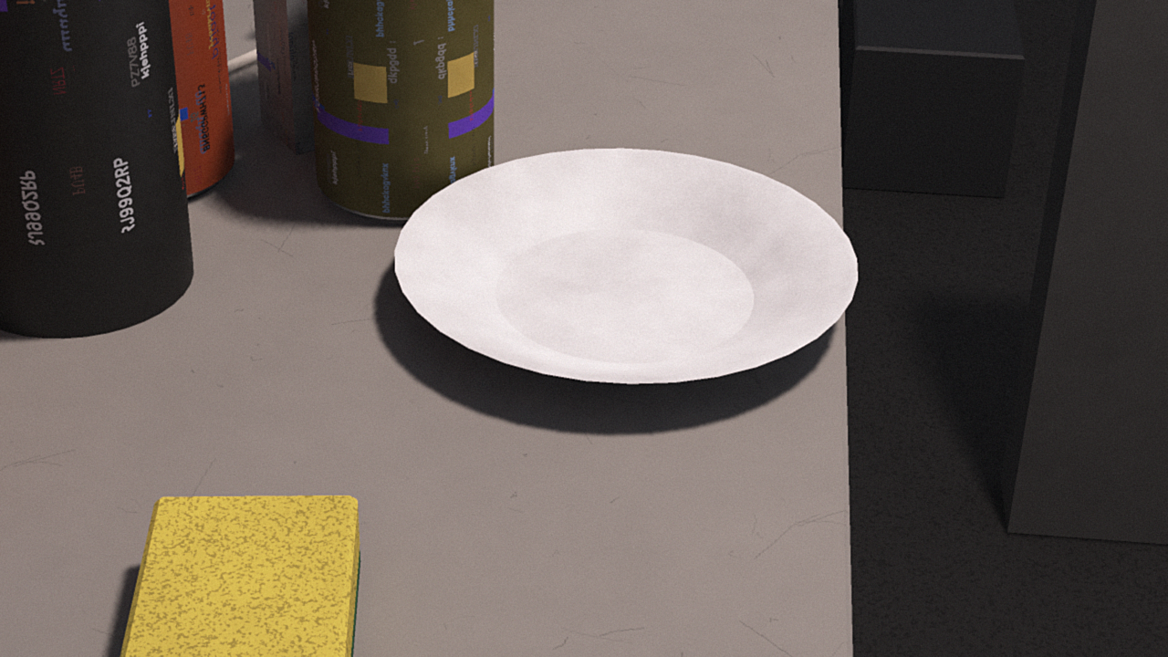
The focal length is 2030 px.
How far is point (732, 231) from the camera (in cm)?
80.9
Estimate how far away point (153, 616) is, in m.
0.578
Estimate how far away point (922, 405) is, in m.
2.393
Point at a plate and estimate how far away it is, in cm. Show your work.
Pixel: (626, 265)
Edge pixels: (395, 266), (856, 266)
Size in the image = 856 - 395 = 461 px
Real size ~ 17.3 cm
Distance = focal length * real size / size in the image = 2030 * 17.3 / 461 = 76.2 cm
